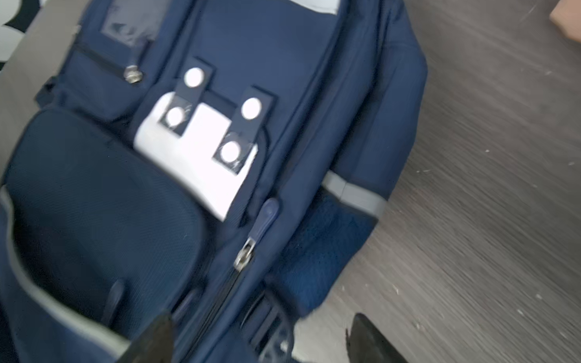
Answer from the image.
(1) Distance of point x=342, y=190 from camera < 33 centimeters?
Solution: yes
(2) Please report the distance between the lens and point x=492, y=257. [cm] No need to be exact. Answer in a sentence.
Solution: By my estimate, point x=492, y=257 is 19 centimeters from the camera.
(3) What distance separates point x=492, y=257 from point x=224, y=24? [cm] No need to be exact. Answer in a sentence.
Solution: distance from point x=492, y=257 to point x=224, y=24 is roughly 25 centimeters
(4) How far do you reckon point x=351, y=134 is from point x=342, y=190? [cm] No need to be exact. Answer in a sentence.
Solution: The estimated distance from point x=342, y=190 to point x=351, y=134 is 4 centimeters.
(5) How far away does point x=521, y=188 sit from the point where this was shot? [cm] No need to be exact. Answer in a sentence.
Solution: The estimated depth of point x=521, y=188 from the camera is 19 centimeters.
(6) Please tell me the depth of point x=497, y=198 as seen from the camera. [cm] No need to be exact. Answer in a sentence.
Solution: The estimated depth of point x=497, y=198 from the camera is 19 centimeters.
